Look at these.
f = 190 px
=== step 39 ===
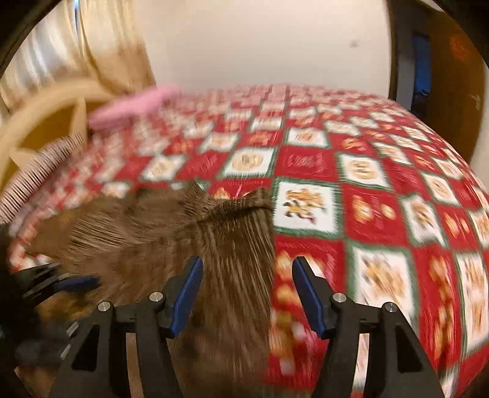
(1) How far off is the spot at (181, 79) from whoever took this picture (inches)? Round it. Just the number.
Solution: 57
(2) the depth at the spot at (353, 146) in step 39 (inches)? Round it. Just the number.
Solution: 12
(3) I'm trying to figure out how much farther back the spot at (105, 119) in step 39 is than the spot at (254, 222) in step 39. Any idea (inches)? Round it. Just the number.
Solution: 21
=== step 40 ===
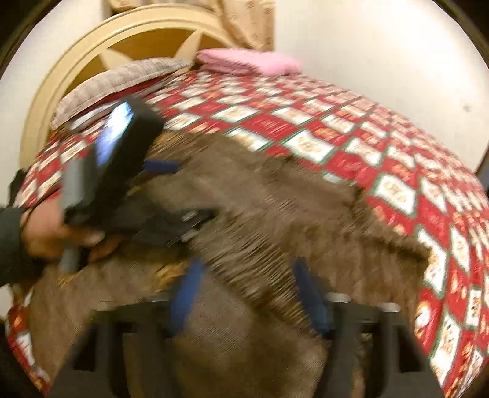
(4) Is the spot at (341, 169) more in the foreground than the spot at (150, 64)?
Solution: yep
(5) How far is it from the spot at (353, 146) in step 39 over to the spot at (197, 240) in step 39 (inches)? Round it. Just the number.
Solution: 13
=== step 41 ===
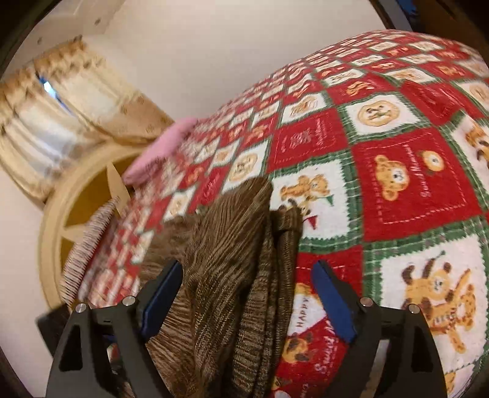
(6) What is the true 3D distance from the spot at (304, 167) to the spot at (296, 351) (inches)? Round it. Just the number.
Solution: 6
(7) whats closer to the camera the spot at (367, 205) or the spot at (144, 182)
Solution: spot at (367, 205)
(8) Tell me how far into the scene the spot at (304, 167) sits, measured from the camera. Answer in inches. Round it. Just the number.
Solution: 7
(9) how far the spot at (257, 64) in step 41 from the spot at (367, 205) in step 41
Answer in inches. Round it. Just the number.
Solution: 70
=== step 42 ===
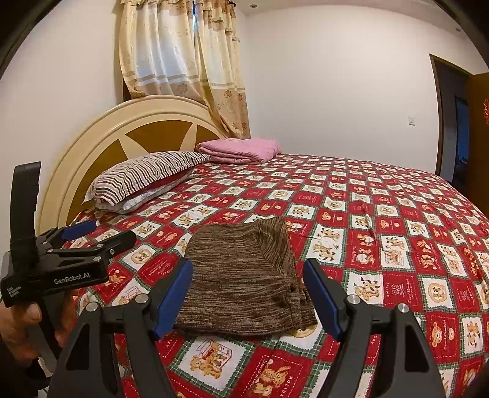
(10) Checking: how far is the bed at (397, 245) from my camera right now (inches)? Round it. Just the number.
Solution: 13
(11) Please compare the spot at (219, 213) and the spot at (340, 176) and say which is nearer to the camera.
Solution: spot at (219, 213)
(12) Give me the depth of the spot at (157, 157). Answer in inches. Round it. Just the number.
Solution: 29
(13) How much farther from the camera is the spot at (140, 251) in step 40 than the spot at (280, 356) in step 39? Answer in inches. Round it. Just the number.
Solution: 2
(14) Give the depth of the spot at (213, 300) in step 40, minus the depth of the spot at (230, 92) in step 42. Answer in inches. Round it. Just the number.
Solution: -52
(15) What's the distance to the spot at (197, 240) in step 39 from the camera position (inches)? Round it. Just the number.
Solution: 8
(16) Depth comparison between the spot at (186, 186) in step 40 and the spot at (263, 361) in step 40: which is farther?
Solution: spot at (186, 186) in step 40
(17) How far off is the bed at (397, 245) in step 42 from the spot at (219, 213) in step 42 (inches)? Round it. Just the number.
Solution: 20
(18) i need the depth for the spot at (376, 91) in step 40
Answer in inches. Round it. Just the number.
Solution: 44
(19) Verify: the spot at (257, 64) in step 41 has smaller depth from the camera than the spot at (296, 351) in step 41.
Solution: nope
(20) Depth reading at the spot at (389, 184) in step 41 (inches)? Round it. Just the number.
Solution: 4
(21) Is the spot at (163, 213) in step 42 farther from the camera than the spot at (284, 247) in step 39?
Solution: yep
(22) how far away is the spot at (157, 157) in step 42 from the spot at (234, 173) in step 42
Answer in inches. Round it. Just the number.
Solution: 16
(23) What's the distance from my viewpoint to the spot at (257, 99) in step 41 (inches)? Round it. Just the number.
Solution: 21
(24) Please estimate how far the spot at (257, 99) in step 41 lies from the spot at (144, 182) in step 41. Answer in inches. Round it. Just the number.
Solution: 31
